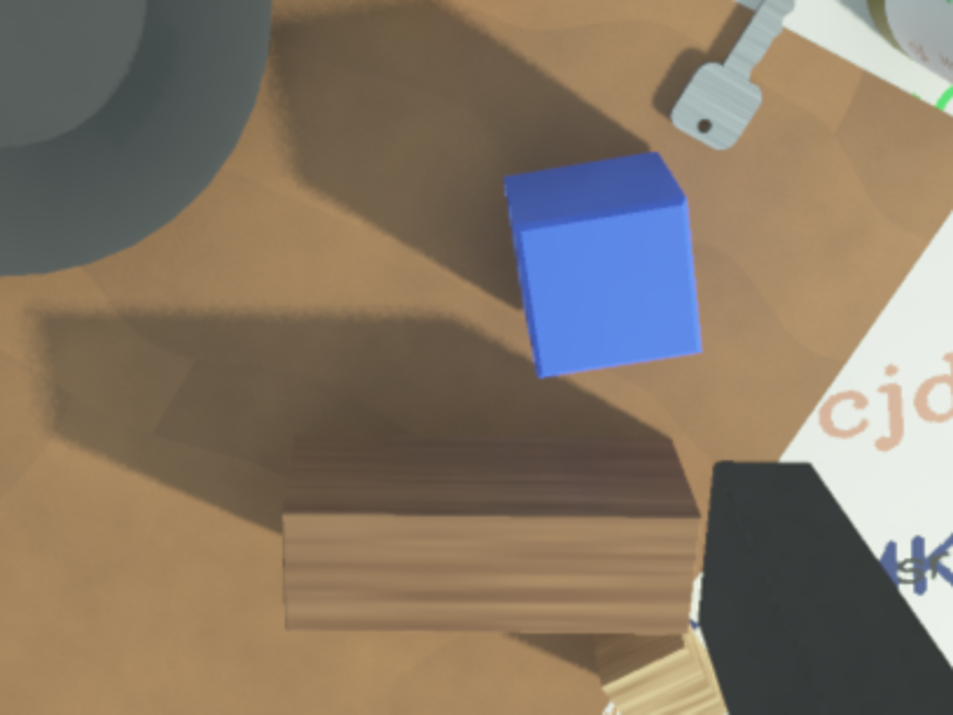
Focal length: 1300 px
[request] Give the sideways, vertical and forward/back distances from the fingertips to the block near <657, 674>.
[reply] That's 0.081 meters right, 0.177 meters down and 0.209 meters forward.
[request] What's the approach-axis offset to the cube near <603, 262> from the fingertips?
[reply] Close to 0.192 meters.
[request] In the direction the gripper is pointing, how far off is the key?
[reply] 0.230 meters or so.
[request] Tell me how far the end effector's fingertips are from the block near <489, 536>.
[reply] 0.228 meters, roughly.
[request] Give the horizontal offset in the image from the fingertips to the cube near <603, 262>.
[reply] Around 0.055 meters right.
